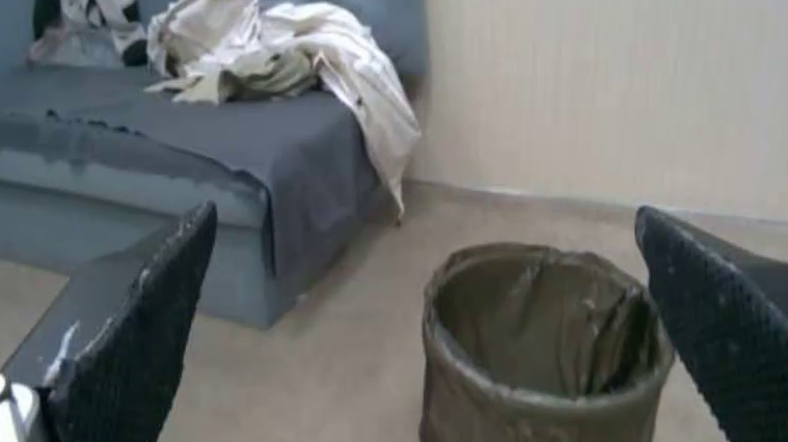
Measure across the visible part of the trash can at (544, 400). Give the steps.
Real size: about 21.6 cm
Opposite edges: (424, 397), (657, 403)
Apparent size = sqrt((657 - 424)^2 + (403 - 397)^2) = 233 px
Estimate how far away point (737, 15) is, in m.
1.256
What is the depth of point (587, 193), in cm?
147.3
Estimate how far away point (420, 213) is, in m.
1.446
